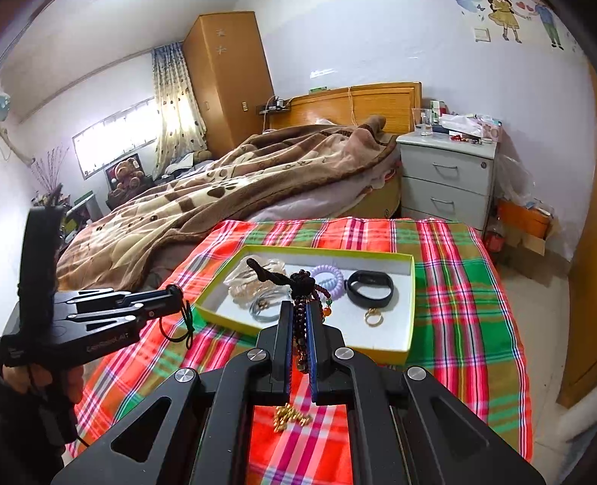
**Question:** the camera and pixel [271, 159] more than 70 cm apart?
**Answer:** Yep

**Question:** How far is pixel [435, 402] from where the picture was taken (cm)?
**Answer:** 5 cm

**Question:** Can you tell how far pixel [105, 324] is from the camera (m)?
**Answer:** 0.11 m

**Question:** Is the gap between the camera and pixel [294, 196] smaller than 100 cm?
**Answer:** Yep

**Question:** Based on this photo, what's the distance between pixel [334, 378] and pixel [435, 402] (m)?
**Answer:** 0.03 m

